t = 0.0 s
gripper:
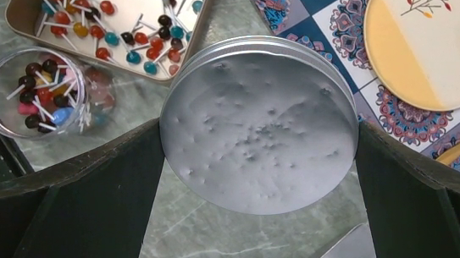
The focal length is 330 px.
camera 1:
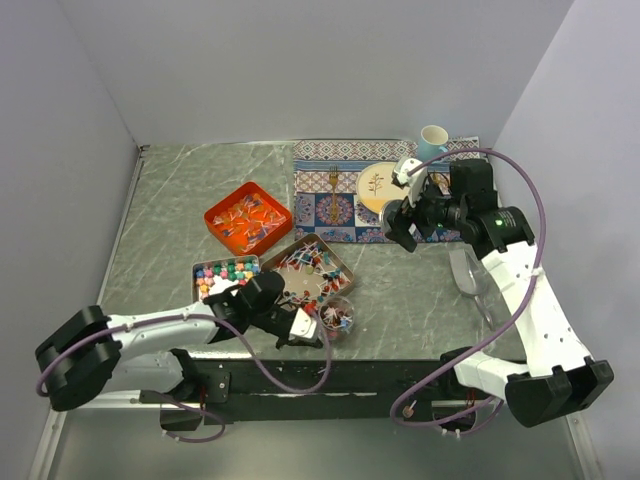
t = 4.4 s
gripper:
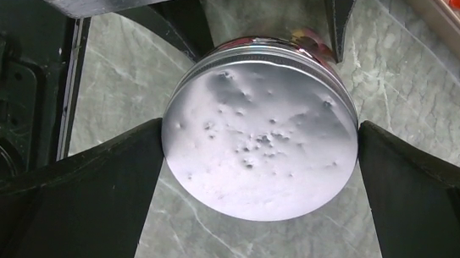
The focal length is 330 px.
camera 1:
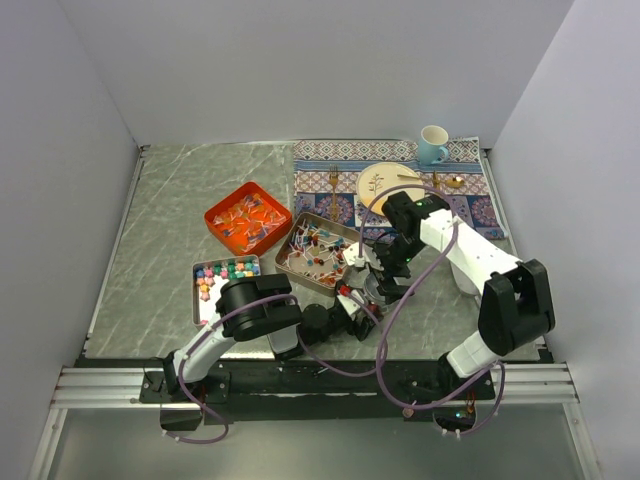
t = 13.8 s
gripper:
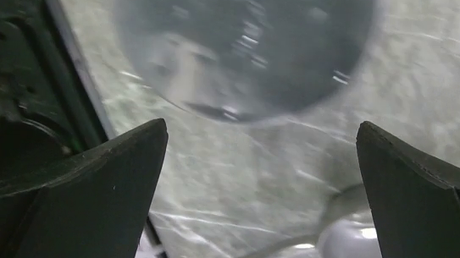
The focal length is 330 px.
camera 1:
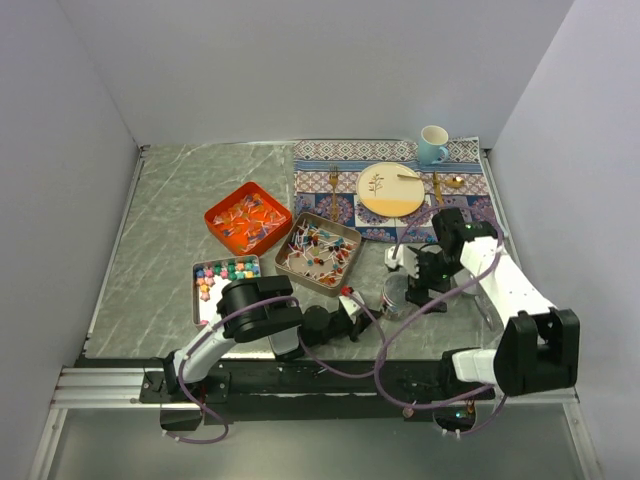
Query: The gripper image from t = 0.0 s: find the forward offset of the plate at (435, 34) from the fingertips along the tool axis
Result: The plate at (435, 34) is 10.5 inches ahead.
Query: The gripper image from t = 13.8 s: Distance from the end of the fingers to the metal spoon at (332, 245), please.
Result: It measures 5.9 inches.
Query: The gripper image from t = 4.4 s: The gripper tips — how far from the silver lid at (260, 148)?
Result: I'd put it at 0.6 inches.
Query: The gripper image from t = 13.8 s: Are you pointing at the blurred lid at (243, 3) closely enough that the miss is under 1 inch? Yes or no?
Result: Yes
